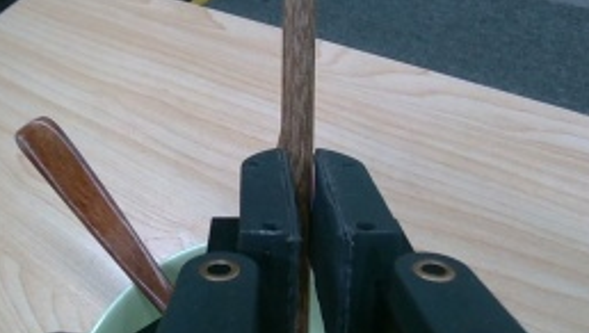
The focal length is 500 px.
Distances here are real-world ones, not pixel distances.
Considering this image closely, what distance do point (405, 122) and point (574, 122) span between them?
0.09 metres

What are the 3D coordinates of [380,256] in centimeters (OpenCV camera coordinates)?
(1.3, 1.4, 7.7)

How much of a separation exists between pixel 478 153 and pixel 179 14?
25.3 cm

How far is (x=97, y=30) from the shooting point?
0.40 m

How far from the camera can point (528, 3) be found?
49.65 inches

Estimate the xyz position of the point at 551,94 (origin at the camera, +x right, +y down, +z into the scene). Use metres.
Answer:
(0.541, -0.153, 1.088)

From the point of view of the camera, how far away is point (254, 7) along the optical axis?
1377 mm

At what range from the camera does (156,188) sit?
0.960 ft

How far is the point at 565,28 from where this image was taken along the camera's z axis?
1.20 metres

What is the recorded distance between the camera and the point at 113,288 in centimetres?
25.6

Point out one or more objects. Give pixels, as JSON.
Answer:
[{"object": "chopstick", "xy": [297, 23]}]

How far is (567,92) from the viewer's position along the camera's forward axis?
108.6cm

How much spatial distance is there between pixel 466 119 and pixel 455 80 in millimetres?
33

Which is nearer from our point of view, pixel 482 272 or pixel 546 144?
pixel 482 272

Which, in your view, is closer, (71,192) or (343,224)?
(343,224)

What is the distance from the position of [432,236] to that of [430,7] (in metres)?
1.16

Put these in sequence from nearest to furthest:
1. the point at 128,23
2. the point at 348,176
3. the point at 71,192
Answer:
1. the point at 348,176
2. the point at 71,192
3. the point at 128,23

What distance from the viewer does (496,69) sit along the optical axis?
45.13 inches
